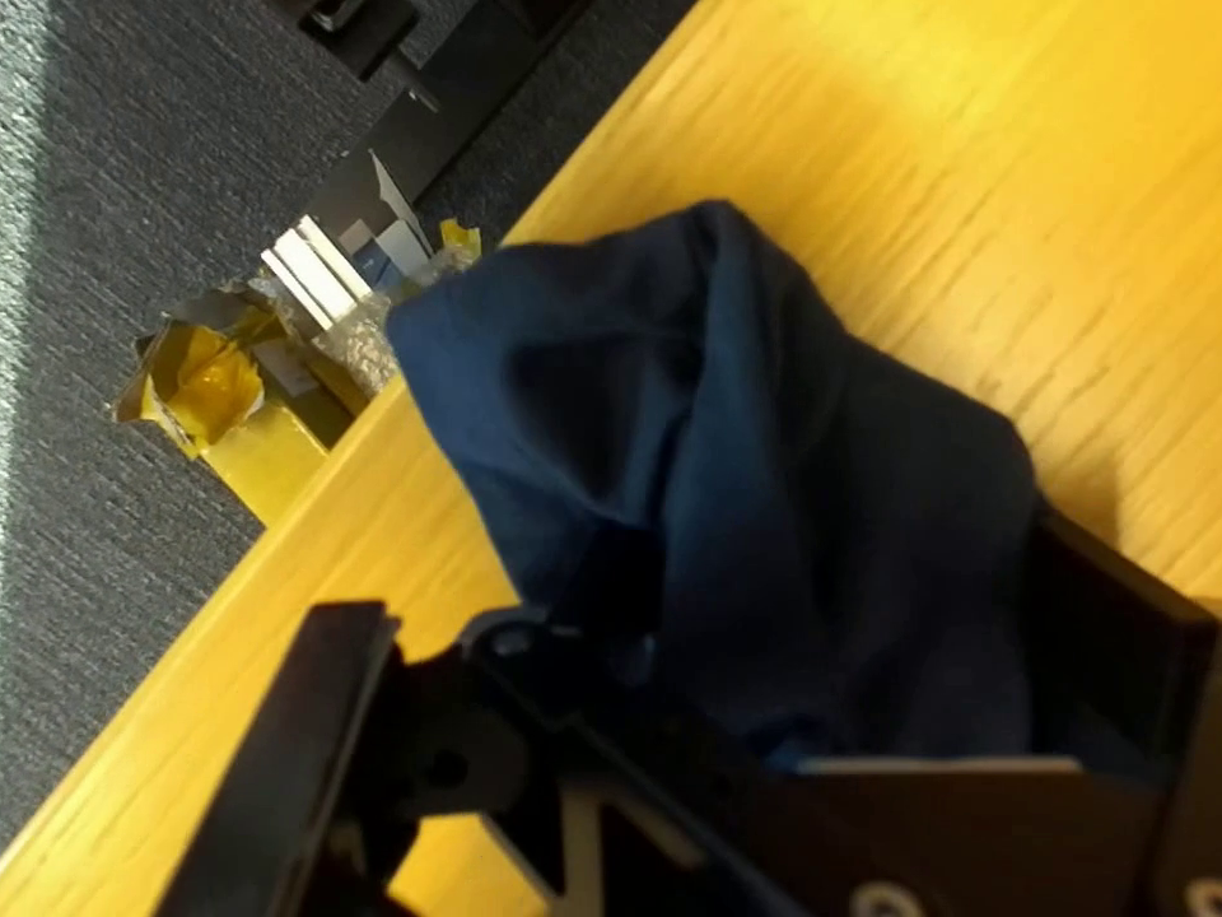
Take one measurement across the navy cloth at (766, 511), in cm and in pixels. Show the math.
True size ~ 10.9 cm
Endpoints: (462, 274), (1029, 717)
Apparent size = sqrt((1029 - 462)**2 + (717 - 274)**2) = 720 px
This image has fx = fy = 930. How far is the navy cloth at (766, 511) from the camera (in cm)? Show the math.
Distance from the camera = focal length * true size / apparent size = 930 * 10.9 / 720 = 14.1 cm
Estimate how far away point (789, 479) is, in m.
0.138
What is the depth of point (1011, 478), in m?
0.148
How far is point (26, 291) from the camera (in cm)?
89.7
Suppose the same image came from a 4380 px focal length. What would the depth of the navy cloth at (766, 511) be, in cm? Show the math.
Distance from the camera = focal length * true size / apparent size = 4380 * 10.9 / 720 = 66.3 cm
